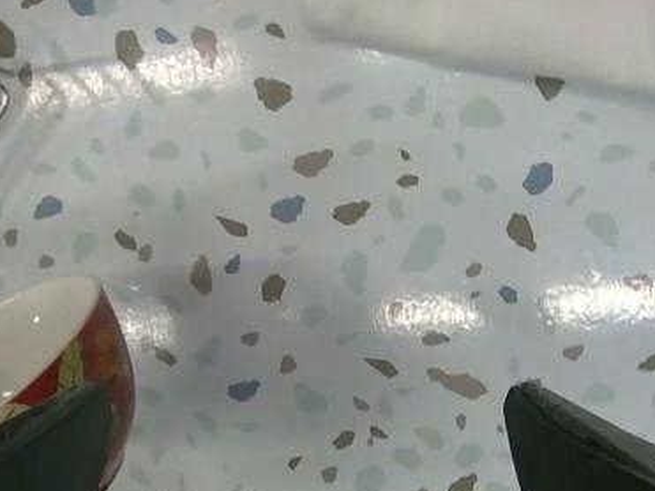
Q: Could you figure out which of the spot at (272, 401) and the spot at (523, 83) is farther away?
A: I think the spot at (272, 401).
Q: Could you figure out which of the spot at (638, 7) and the spot at (514, 182) is farther away?
A: I think the spot at (514, 182).
Q: Could you figure out which of the spot at (632, 131) and the spot at (285, 419) is farther away?
A: I think the spot at (285, 419).
